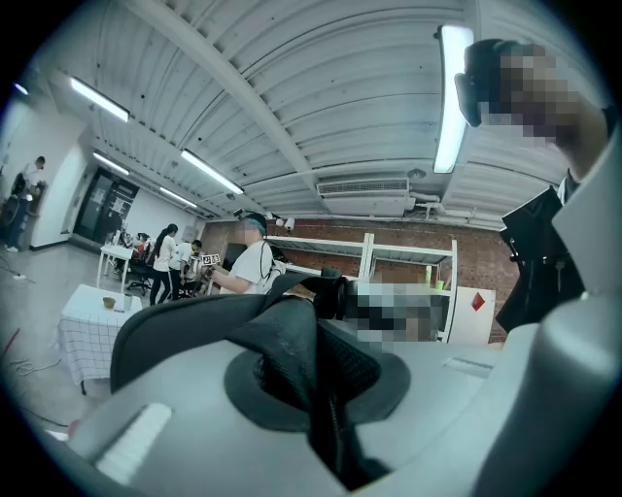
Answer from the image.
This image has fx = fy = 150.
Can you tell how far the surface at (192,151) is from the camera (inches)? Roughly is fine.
79in
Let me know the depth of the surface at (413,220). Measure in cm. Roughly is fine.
206cm
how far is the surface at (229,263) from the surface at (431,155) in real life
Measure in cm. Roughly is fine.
432cm
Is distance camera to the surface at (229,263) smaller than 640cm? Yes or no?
yes
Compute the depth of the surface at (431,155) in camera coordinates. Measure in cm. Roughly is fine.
128cm
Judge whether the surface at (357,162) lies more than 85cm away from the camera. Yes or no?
yes
